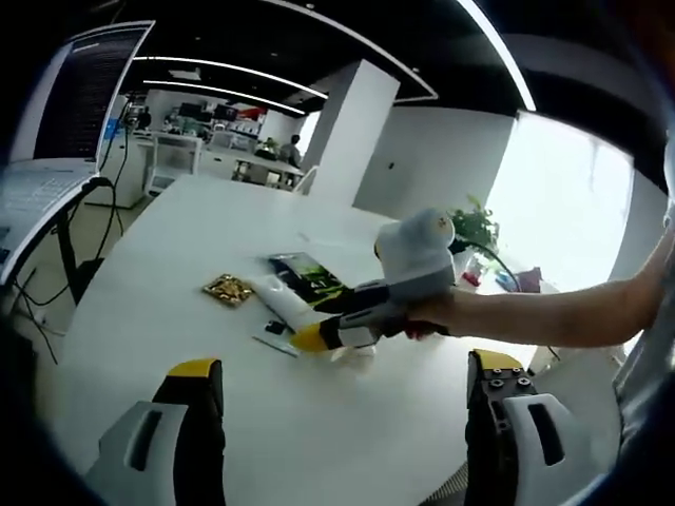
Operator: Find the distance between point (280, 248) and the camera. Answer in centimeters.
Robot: 48.5 cm
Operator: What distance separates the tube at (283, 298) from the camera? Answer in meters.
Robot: 0.299 m
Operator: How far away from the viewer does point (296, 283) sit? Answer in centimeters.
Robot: 37.9 cm
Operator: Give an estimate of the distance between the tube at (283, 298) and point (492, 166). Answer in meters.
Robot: 2.939 m
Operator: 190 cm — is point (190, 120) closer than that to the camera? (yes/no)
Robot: no
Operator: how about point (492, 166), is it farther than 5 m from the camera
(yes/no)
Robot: no
